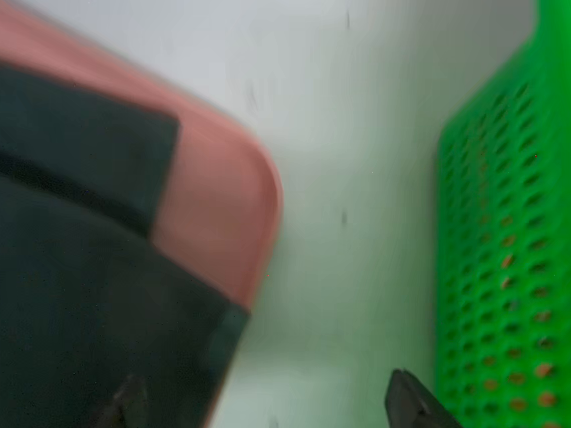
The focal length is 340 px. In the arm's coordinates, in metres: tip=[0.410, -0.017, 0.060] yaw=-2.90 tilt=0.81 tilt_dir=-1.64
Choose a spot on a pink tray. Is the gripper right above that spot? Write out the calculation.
Pink tray: pixel (217, 220)
Where the gripper would land: (231, 360)
Gap right in the image ≈ -0.008 m
Gap up in the image ≈ 0.055 m
Image right, in the arm's axes = (cos(yaw), sin(yaw)) = (cos(-2.90), sin(-2.90)) = (-0.971, -0.239)
Image up, in the arm's axes = (-sin(yaw), cos(yaw)) = (0.239, -0.971)
Move = gap right × image right + gap up × image up = -0.008 × (-0.971, -0.239) + 0.055 × (0.239, -0.971) = (0.021, -0.051) m
New position = tip + move = (0.410, -0.017) + (0.021, -0.051) = (0.431, -0.068) m
Distance to move = √(0.021² + (-0.051)²) = 0.055 m
Lined up (within 0.02 m)? 0.055 ≥ 0.02, so no
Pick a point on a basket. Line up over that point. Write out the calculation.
Basket: pixel (548, 356)
Where the gripper would land: (231, 360)
Gap right in the image ≈ 0.086 m
Gap up in the image ≈ 0.006 m
Image right, in the arm's axes = (cos(yaw), sin(yaw)) = (cos(-2.90), sin(-2.90)) = (-0.971, -0.239)
Image up, in the arm's axes = (-sin(yaw), cos(yaw)) = (0.239, -0.971)
Move = gap right × image right + gap up × image up = 0.086 × (-0.971, -0.239) + 0.006 × (0.239, -0.971) = (-0.082, -0.026) m
New position = tip + move = (0.410, -0.017) + (-0.082, -0.026) = (0.328, -0.043) m
Distance to move = √((-0.082)² + (-0.026)²) = 0.086 m
Lined up already (within 0.02 m)? 0.086 ≥ 0.02, so no
